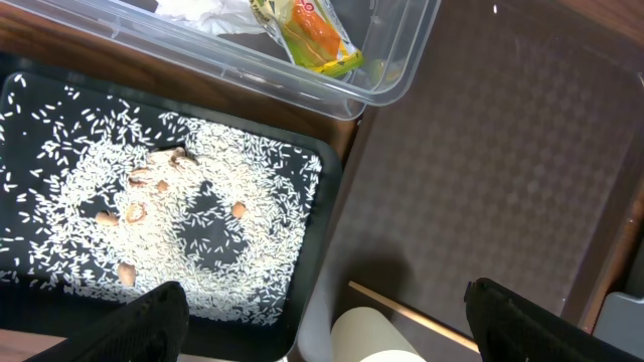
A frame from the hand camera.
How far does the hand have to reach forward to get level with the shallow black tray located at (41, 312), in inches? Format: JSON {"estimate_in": 4.4}
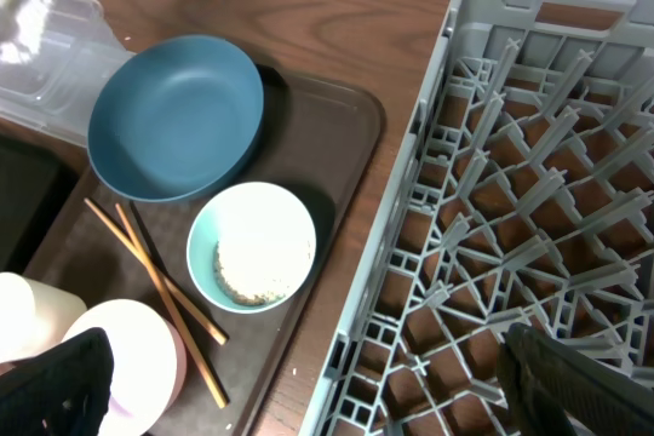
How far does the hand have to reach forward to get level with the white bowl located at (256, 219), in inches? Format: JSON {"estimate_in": 11.2}
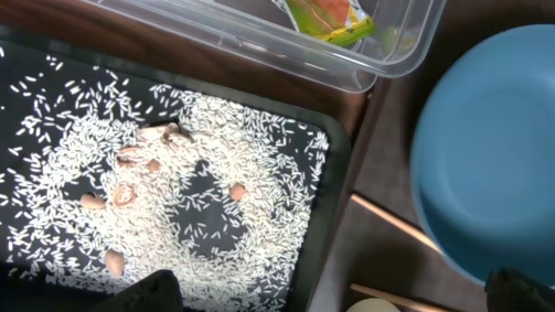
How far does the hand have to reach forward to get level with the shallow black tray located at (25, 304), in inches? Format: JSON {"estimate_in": 4.4}
